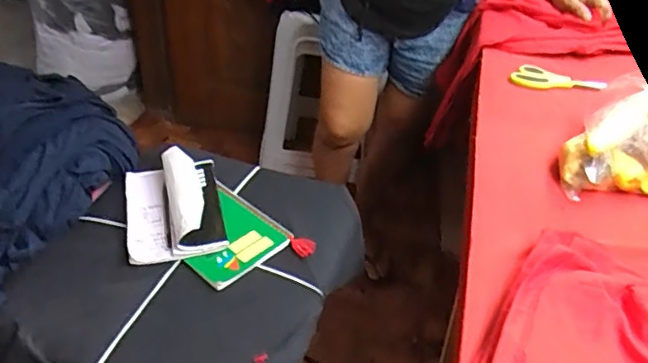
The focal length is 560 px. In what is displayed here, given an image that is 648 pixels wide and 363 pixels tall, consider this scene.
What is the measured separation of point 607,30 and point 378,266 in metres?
0.947

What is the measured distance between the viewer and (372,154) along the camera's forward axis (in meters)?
1.668

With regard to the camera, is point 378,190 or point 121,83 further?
point 121,83

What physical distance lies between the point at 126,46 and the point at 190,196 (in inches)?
64.13

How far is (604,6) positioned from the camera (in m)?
1.031

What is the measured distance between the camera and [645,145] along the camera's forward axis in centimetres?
67.1

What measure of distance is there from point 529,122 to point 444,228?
886 mm

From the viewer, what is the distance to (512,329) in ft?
1.588

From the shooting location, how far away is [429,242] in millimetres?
1706

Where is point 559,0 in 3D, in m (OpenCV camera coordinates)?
(0.468, -0.361, 1.108)

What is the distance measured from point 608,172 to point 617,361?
0.892 feet

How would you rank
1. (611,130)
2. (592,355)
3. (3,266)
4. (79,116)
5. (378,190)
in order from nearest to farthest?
(592,355) → (611,130) → (3,266) → (79,116) → (378,190)

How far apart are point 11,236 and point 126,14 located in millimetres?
1552

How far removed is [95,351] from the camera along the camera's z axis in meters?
0.686

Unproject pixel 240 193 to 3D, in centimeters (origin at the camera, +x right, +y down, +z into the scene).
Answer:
(-14.2, 2.0, 94.3)

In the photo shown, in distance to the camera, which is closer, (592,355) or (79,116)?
(592,355)

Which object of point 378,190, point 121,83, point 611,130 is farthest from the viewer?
point 121,83

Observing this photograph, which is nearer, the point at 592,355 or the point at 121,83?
the point at 592,355

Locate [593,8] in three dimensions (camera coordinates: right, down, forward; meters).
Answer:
(0.499, -0.321, 1.033)

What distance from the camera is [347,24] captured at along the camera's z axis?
4.059 feet

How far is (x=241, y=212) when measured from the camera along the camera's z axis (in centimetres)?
90.2

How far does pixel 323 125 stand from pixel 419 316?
0.619 meters

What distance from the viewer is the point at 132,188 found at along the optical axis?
0.897m
